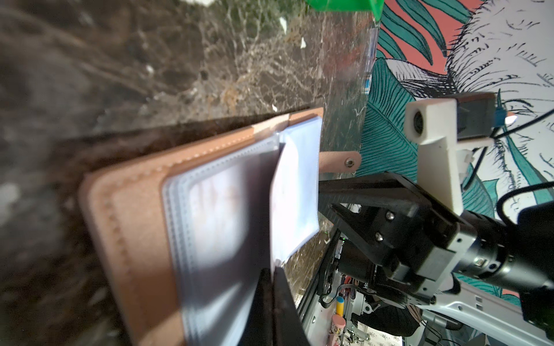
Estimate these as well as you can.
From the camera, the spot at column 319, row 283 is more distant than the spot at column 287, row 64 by 0.203m.
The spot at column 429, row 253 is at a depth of 0.141m.
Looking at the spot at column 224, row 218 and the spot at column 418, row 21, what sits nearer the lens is the spot at column 224, row 218.
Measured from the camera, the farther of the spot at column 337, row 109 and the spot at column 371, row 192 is the spot at column 337, row 109.
